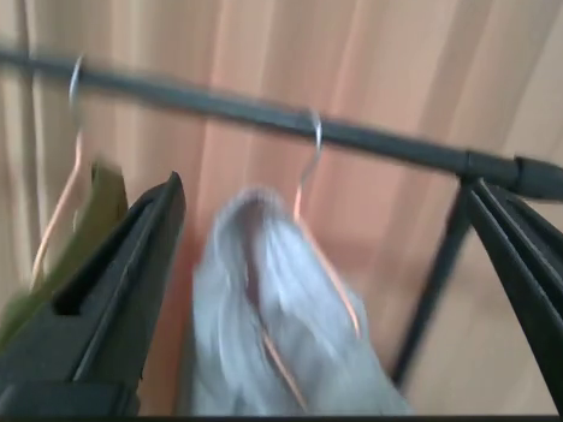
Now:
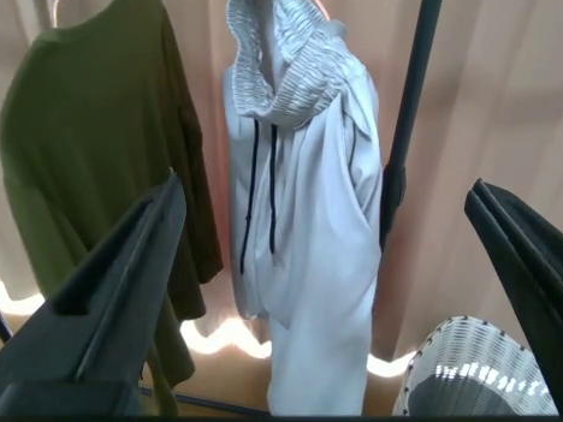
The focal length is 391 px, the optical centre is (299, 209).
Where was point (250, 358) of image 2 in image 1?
out of view
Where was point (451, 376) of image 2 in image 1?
out of view
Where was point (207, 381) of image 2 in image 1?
out of view
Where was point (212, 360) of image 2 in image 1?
out of view
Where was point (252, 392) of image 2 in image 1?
out of view
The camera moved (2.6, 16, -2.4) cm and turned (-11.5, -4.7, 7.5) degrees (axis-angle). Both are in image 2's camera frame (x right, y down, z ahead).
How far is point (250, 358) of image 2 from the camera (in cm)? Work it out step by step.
Same point in image 1: out of view, so can't triangulate
Depth ≈ 111.8 cm
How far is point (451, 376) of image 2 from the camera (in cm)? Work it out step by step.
Same point in image 1: out of view, so can't triangulate
Depth ≈ 84.7 cm
